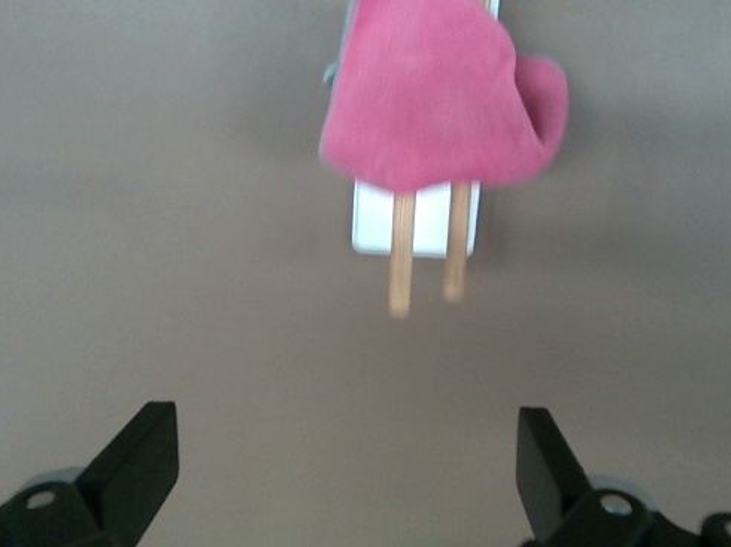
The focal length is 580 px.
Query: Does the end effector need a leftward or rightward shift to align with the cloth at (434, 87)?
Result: Easy: right.
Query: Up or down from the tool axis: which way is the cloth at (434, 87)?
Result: Shift up.
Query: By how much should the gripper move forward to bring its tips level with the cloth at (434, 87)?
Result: 18.8 cm ahead.
